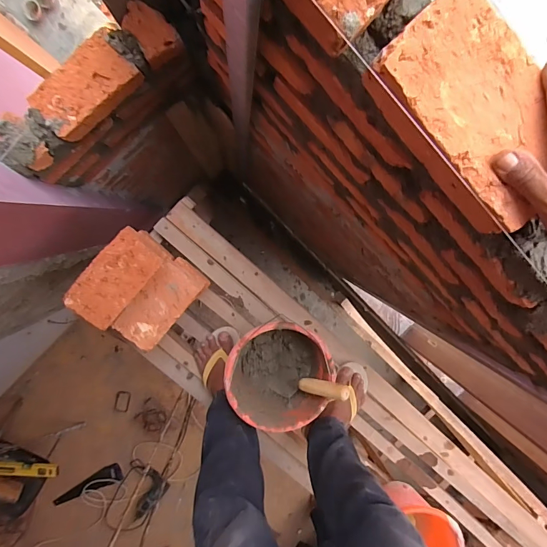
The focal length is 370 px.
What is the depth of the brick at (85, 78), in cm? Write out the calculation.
Endpoints: (29, 105), (110, 29)
Real span: about 21.1 cm
Span in pixels = sqrt((110 - 29)^2 + (105 - 29)^2) = 111 px
Depth = focal length * real span / span in pixels = 370 * 21.1 / 111 = 70.3 cm
